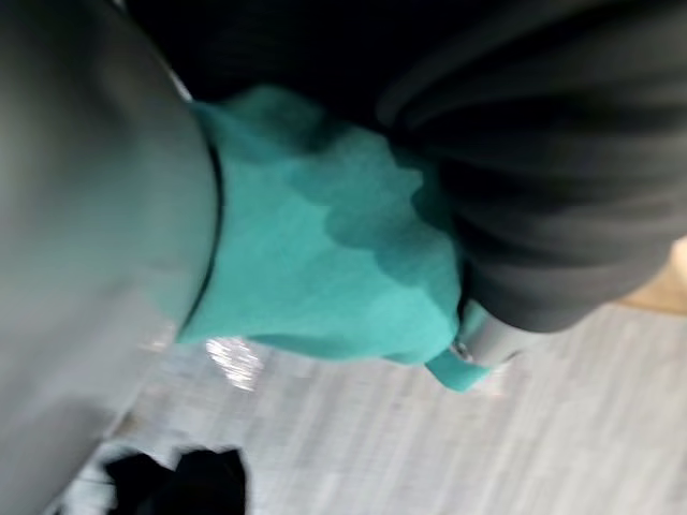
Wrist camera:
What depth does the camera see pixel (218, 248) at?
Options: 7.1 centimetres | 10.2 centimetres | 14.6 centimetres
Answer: 7.1 centimetres
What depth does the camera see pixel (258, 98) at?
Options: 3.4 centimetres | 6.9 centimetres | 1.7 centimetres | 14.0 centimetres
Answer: 6.9 centimetres
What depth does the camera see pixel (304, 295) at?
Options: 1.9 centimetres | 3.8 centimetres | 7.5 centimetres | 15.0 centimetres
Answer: 7.5 centimetres
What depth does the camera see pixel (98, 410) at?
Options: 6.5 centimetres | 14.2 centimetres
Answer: 6.5 centimetres
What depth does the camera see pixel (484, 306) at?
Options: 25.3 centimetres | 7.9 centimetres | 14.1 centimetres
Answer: 7.9 centimetres
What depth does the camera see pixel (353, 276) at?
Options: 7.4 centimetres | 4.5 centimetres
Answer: 7.4 centimetres
